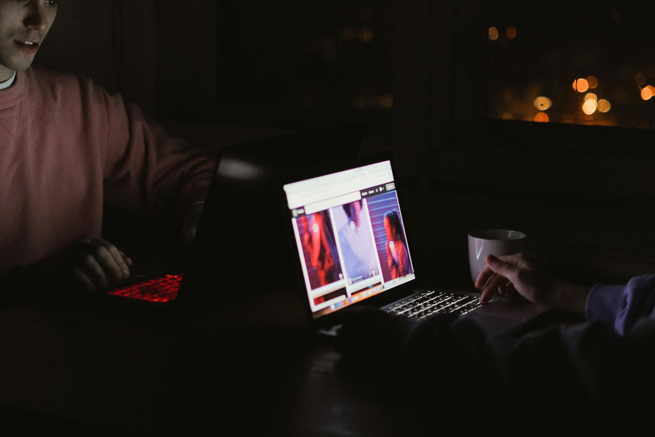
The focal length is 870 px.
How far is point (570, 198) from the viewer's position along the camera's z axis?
199 cm

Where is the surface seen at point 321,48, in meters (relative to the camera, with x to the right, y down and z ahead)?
(-0.02, -0.47, 2.37)

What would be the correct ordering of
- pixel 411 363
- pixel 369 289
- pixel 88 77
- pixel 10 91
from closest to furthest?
pixel 411 363
pixel 369 289
pixel 10 91
pixel 88 77

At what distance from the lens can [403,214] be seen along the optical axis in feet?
5.01

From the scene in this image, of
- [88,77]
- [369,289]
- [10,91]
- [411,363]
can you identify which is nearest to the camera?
[411,363]

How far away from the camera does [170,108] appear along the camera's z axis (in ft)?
8.27

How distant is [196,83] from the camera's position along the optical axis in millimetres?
2520

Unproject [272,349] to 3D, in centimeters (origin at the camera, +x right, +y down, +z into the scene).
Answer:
(-8, 19, 125)

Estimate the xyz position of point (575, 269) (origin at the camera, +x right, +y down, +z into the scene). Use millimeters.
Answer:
(491, 102, 1699)

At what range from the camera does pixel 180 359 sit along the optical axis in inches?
47.4

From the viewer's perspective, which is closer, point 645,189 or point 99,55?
point 645,189

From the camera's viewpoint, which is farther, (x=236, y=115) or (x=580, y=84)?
(x=236, y=115)

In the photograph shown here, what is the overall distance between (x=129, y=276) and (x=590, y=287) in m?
0.84

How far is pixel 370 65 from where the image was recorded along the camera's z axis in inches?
89.9

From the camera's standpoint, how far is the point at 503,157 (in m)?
2.05

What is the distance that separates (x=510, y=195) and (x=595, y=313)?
0.77m

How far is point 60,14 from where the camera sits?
91.4 inches

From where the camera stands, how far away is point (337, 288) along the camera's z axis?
1.35 m

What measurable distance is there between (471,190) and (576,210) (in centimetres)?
27

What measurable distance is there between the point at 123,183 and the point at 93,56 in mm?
518

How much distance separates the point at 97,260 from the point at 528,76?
1.14 meters

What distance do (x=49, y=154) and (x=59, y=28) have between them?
1.83 ft

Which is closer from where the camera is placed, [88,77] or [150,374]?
[150,374]
